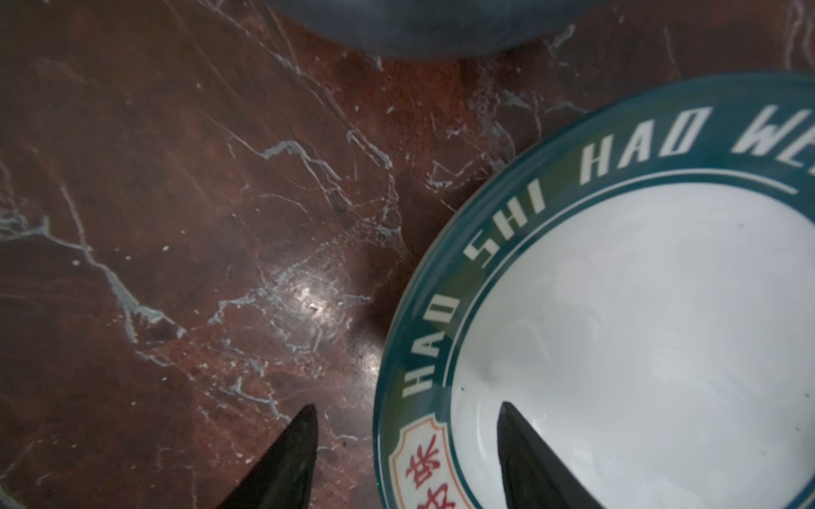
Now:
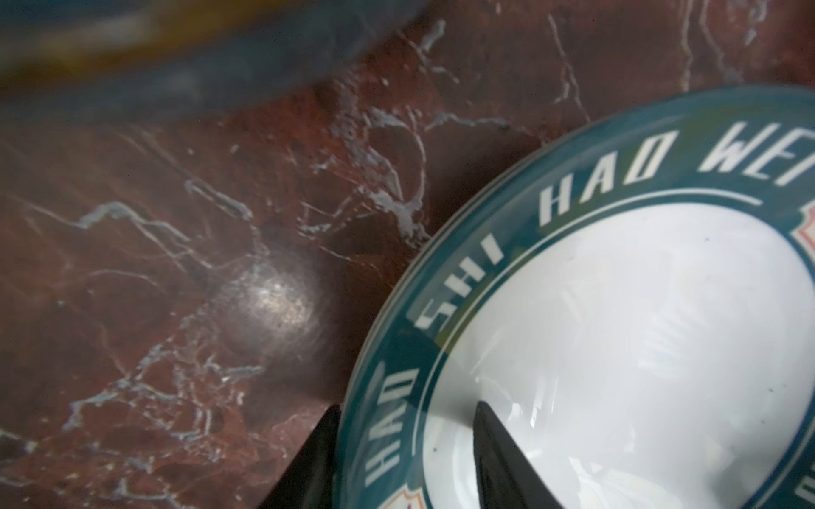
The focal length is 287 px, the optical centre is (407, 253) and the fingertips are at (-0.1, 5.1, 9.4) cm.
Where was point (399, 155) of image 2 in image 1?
[519, 131]
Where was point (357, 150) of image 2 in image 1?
[485, 123]
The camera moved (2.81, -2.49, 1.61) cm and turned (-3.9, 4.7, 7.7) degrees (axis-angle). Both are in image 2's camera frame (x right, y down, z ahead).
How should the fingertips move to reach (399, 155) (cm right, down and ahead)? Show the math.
Same point in image 1: (519, 131)
Lens distortion: small
With the camera's turn undone = (519, 131) rotated by (3.9, -4.7, -7.7) degrees = (477, 98)
Shift in x = 477 − 399 = 78 px
Pixels from centre = 477 − 407 = 70 px
Depth = (focal length × move right − pixels from centre × move ahead) / shift = (287 × 2.81 − 70 × 1.61) / 78 = (806.47 − 112.7) / 78 = 693.77 / 78 = 8.9 cm
Right of the camera ≈ -0.2 cm
Down from the camera ≈ -2.8 cm
From the fingertips = (right, down, depth) − fingertips = (-0.2, -2.8, 8.9) − (-0.1, 5.1, 9.4) = (-0.1, -7.9, -0.5) cm
Between the fingers? no
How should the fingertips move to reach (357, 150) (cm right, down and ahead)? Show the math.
Same point in image 1: (485, 123)
Lens distortion: small
With the camera's turn undone = (485, 123) rotated by (3.9, -4.7, -7.7) degrees = (443, 93)
Shift in x = 443 − 357 = 86 px
Pixels from centre = 443 − 407 = 36 px
Depth = (focal length × move right − pixels from centre × move ahead) / shift = (287 × 2.81 − 36 × 1.61) / 86 = (806.47 − 57.96) / 86 = 748.51 / 86 = 8.7 cm
Right of the camera ≈ -1.5 cm
Down from the camera ≈ -2.9 cm
From the fingertips = (right, down, depth) − fingertips = (-1.5, -2.9, 8.7) − (-0.1, 5.1, 9.4) = (-1.4, -8.0, -0.7) cm
Between the fingers? no
